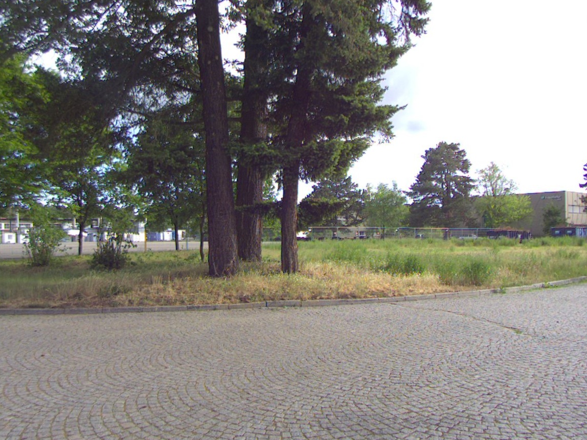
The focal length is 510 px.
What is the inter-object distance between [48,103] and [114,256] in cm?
743

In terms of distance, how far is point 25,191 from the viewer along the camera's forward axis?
25572mm

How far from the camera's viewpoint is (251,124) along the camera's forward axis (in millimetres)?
16332

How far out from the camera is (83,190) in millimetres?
29464

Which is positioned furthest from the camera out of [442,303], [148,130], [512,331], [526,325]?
[148,130]

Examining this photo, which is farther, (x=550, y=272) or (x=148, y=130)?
(x=550, y=272)

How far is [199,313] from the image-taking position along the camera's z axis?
31.2 ft

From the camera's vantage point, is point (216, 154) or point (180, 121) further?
point (180, 121)

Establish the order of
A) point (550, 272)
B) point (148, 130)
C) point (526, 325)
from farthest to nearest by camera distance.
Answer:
point (550, 272) → point (148, 130) → point (526, 325)

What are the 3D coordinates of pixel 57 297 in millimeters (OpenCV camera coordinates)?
(-5178, 1634, 10538)

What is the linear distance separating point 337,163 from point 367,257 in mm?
5261

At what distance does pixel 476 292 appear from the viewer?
43.2 feet

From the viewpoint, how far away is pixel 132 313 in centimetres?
964

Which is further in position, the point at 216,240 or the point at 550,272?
the point at 550,272

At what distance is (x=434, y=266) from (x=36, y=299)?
10.7 metres

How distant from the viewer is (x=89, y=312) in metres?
9.89

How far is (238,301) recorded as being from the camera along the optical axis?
11.2 metres

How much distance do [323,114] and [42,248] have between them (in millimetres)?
13248

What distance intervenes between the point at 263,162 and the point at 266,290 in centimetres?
295

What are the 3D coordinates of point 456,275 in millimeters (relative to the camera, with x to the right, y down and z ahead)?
(4670, 1549, 15570)

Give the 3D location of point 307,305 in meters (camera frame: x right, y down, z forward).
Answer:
(0.28, 1.77, 11.07)

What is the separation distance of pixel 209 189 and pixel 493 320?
7048mm

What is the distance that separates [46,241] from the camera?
19518 millimetres
